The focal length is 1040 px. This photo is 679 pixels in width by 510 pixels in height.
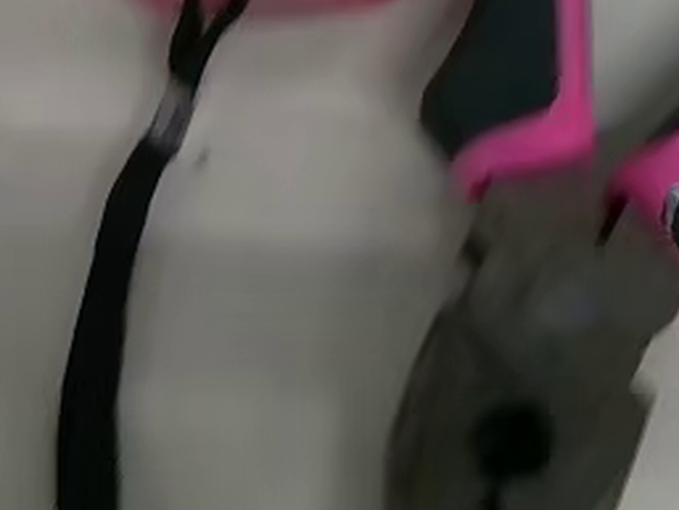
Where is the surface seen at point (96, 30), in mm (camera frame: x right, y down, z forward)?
(-36, -33, 148)

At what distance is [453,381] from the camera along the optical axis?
126mm

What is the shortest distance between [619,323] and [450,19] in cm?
5.5

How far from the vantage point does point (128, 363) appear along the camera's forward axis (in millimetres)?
129

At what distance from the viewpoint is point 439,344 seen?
0.128 meters

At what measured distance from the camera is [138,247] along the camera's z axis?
136mm

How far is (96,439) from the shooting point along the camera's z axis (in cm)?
12.5

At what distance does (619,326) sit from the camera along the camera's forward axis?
128 mm

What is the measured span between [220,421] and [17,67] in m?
0.059

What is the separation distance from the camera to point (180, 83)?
14.6 cm

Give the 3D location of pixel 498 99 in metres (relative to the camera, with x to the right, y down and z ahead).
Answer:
(0.021, -0.021, 0.138)

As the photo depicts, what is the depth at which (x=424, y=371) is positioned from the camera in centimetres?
12.8

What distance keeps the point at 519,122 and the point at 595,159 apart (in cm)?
1.3

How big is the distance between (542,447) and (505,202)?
0.031 meters

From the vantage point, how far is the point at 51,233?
0.443 ft

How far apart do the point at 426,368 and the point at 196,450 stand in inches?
1.15

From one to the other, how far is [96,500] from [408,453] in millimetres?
37

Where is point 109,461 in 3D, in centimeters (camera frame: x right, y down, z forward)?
(-2.8, 2.5, 12.4)
